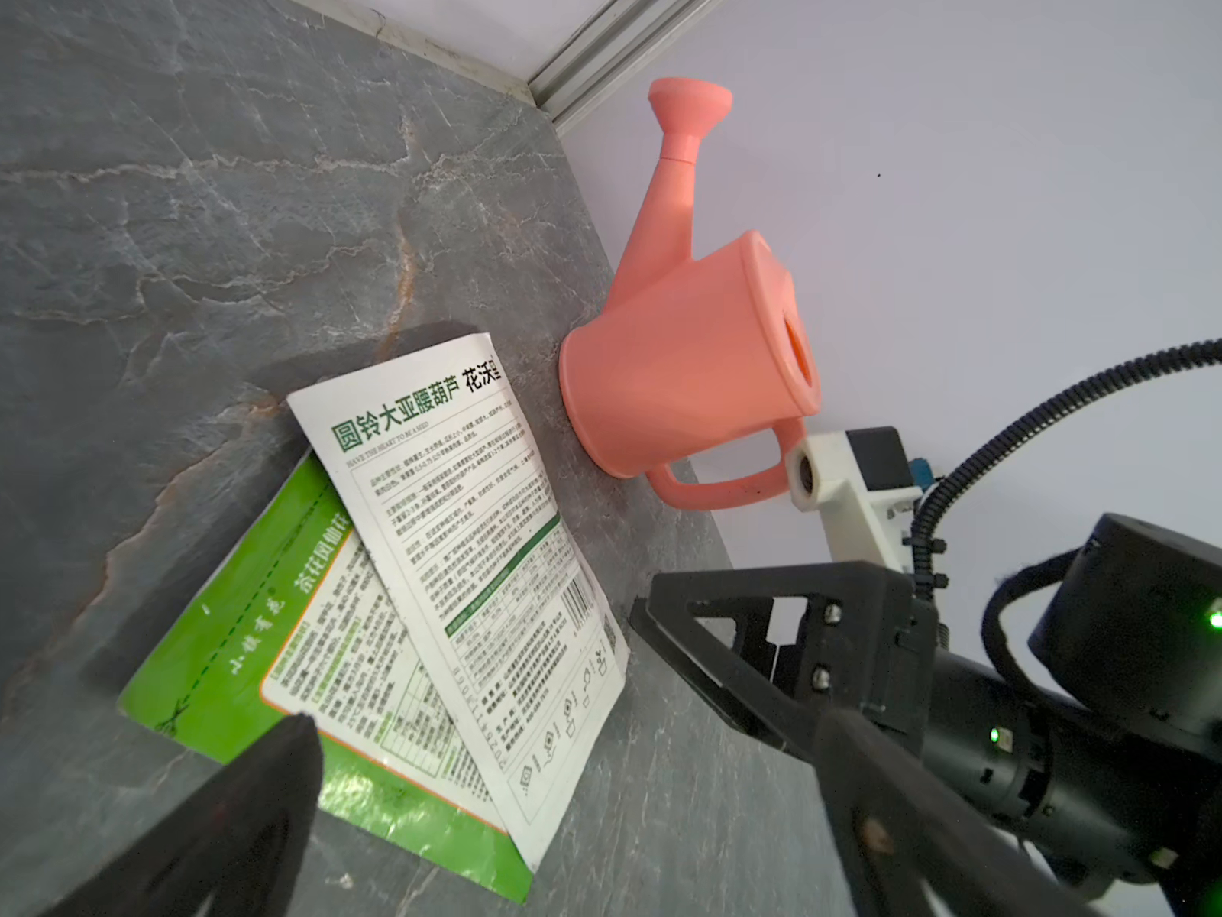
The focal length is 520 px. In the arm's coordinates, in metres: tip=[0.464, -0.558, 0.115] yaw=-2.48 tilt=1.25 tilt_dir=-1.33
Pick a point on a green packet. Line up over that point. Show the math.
Green packet: at (289, 638)
Where the gripper would land: (311, 764)
Gap right in the picture ≈ -0.018 m
Gap up in the picture ≈ 0.027 m
Picture right, in the arm's axes = (cos(yaw), sin(yaw)) = (cos(-2.48), sin(-2.48)) = (-0.789, -0.614)
Picture up, in the arm's axes = (-sin(yaw), cos(yaw)) = (0.614, -0.789)
Move = gap right × picture right + gap up × picture up = -0.018 × (-0.789, -0.614) + 0.027 × (0.614, -0.789) = (0.031, -0.010) m
New position = tip + move = (0.464, -0.558) + (0.031, -0.010) = (0.495, -0.568) m
Length of the move = √(0.031² + (-0.010)²) = 0.033 m
Already lined up (within 0.02 m)? 0.033 ≥ 0.02, so no
